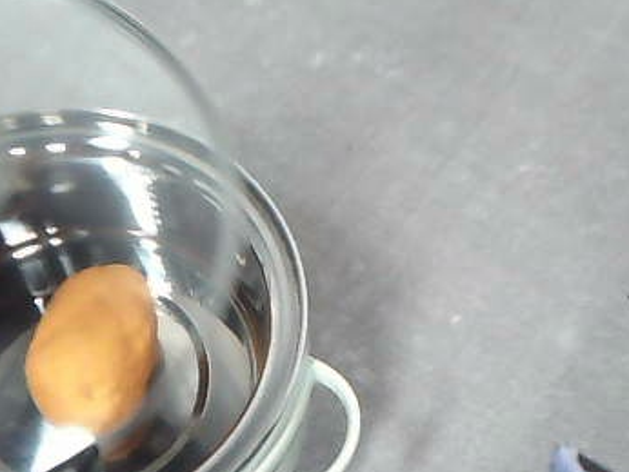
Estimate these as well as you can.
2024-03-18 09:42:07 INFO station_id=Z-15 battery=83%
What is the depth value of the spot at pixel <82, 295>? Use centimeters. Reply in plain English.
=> The spot at pixel <82, 295> sits 42.0 cm from the camera.
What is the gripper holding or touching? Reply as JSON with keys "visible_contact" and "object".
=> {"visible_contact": false, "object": null}
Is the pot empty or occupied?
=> Occupied
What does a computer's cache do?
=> A cache keeps frequently used data close at hand so it can be accessed faster.
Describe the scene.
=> A shiny metal pot with a pale green outside and handle sits on a grey surface, with an orange-brown, potato-like object inside. A clear, round, lid-like piece is tilted over part of the pot. The rest of the grey surface is mostly bare, with a small bluish-purple thing at the bottom edge.
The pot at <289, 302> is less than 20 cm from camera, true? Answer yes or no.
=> no
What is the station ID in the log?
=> The station ID is Z-15.
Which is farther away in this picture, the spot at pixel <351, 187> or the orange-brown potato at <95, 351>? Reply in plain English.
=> Given the spot at pixel <351, 187> and the orange-brown potato at <95, 351>, the farther one from the lens is the spot at pixel <351, 187>.
